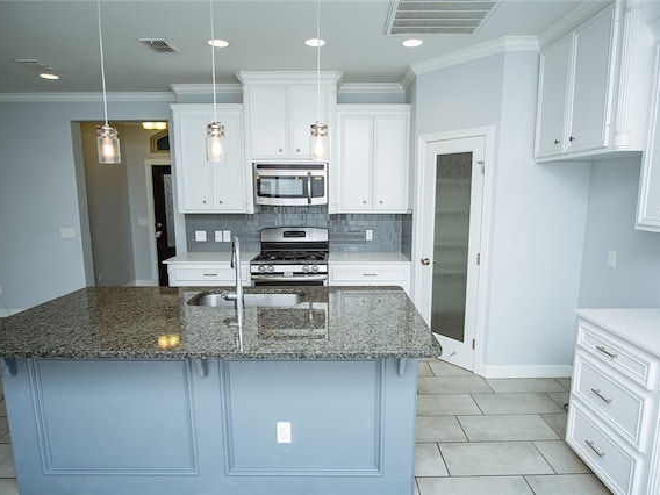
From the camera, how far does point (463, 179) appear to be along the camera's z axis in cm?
318

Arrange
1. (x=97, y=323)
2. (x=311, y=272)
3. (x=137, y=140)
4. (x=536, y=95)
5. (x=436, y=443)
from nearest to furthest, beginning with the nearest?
(x=97, y=323) → (x=436, y=443) → (x=536, y=95) → (x=311, y=272) → (x=137, y=140)

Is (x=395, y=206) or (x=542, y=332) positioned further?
(x=395, y=206)

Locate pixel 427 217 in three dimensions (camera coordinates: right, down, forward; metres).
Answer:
(0.90, -0.27, 3.47)

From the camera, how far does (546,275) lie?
301cm

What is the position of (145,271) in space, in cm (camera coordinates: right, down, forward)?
(-299, 39, 625)

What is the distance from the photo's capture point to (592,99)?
217 centimetres

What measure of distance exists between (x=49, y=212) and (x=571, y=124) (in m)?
5.38

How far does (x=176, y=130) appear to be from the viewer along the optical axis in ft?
12.7

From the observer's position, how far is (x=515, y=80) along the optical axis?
2.82 metres

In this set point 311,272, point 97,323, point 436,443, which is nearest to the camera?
point 97,323

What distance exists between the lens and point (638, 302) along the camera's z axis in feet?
7.80

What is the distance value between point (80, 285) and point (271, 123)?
10.2 ft

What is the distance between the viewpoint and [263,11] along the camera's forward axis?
2.39 meters

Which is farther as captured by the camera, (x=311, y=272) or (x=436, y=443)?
(x=311, y=272)

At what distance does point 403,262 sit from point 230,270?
1739 mm

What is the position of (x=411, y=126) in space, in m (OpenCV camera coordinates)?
(0.81, -1.19, 3.70)

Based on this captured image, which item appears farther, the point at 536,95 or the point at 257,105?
the point at 257,105

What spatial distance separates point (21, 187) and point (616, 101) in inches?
228

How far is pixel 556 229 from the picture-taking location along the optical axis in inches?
116

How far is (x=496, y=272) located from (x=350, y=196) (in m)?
1.64

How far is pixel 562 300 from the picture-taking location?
3033mm

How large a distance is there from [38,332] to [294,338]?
1.15 meters
